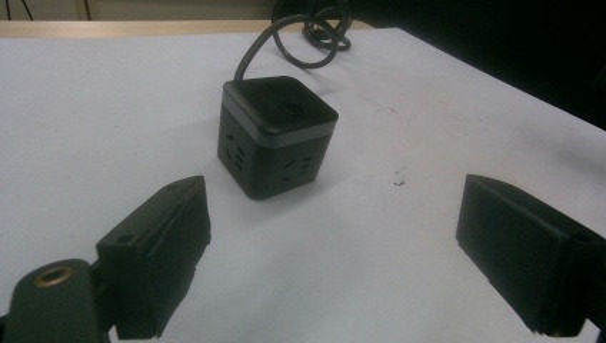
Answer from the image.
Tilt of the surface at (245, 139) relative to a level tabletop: 90°
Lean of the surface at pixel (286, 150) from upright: 1°
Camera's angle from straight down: 50°
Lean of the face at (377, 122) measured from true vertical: 90°
